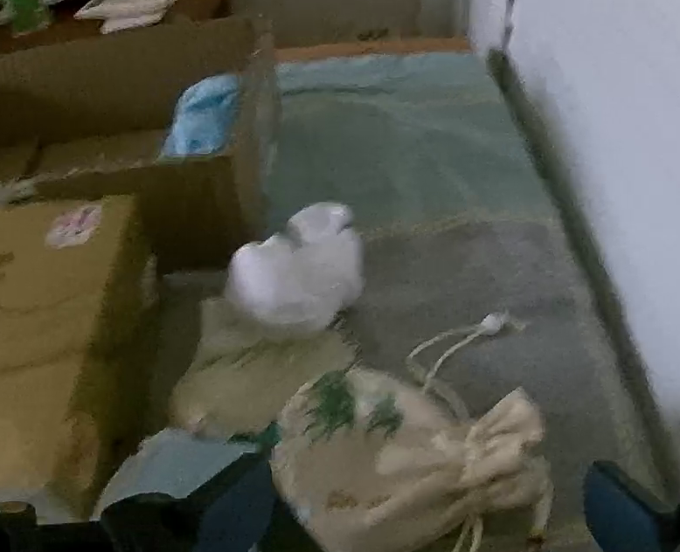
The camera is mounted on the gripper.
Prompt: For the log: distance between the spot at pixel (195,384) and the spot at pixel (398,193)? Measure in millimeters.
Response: 141 millimeters

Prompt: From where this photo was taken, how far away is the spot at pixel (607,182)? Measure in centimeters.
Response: 27.9 centimeters

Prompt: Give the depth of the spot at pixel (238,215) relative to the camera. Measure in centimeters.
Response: 27.2 centimeters

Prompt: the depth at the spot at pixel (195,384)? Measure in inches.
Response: 9.2 inches

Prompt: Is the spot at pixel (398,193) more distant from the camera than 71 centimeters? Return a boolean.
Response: false

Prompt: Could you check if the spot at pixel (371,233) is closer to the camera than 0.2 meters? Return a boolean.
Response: false

